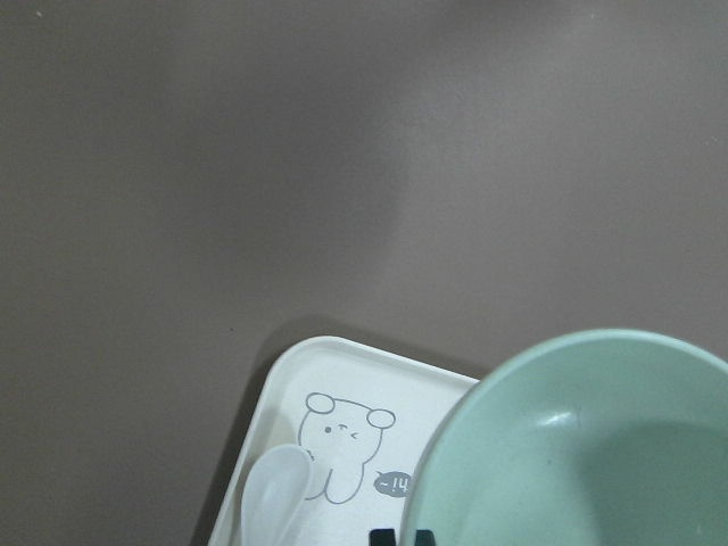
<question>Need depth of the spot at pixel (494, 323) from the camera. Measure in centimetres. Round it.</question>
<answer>about 35 cm</answer>
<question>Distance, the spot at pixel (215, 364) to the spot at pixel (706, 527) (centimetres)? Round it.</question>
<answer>about 23 cm</answer>
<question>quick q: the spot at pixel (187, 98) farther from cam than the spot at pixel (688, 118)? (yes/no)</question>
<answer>no</answer>
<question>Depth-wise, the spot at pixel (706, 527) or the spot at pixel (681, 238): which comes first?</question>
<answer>the spot at pixel (706, 527)</answer>
